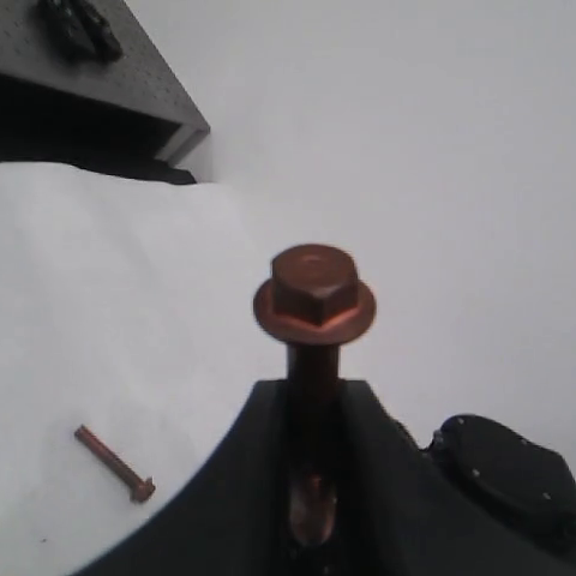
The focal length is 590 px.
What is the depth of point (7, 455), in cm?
38.1
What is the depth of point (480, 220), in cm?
73.4
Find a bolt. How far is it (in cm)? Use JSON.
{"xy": [143, 489], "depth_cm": 43.5}
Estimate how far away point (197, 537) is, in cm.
6.7
